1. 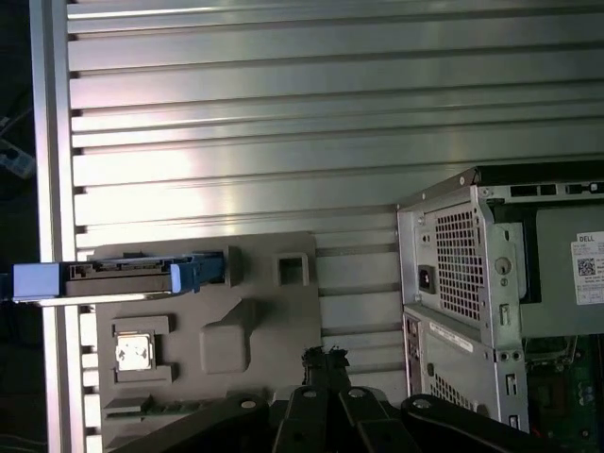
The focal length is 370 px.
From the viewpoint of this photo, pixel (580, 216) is 0.221 m away.
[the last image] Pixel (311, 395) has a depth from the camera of 0.110 m.
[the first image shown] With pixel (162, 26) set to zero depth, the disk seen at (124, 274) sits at -0.164 m.
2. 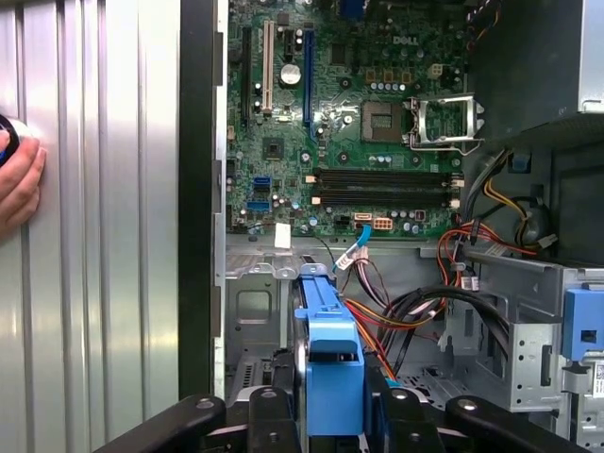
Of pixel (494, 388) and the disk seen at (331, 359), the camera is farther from pixel (494, 388).
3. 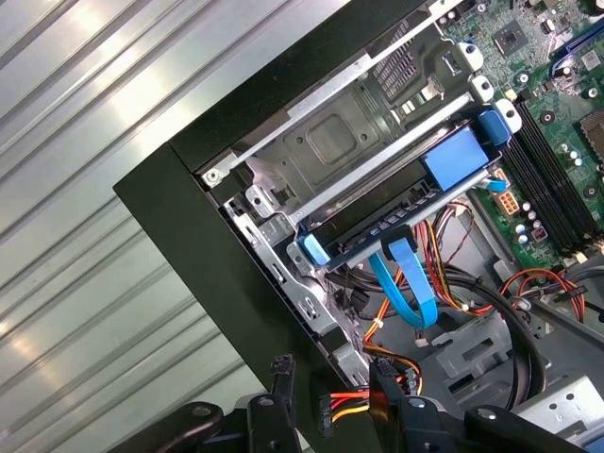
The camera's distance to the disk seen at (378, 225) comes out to 0.199 m.
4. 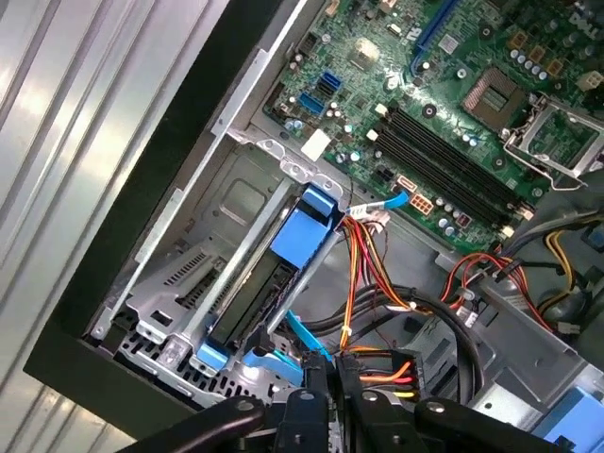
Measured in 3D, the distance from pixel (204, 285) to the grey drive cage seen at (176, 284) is 0.034 m.
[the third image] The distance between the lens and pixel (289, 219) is 0.197 m.
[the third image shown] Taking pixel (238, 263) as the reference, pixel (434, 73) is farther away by 0.032 m.
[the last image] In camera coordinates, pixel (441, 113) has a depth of 0.326 m.
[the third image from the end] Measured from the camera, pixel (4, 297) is 0.379 m away.
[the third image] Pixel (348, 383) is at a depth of 0.194 m.
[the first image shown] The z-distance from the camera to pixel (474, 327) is 0.245 m.
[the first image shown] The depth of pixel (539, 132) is 0.385 m.
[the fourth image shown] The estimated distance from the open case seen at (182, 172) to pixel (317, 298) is 0.224 m.
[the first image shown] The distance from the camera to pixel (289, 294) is 0.366 m.
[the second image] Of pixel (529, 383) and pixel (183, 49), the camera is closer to pixel (183, 49).
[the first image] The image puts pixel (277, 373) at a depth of 0.362 m.
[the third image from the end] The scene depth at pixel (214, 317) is 0.227 m.
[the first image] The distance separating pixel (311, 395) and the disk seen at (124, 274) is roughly 0.153 m.
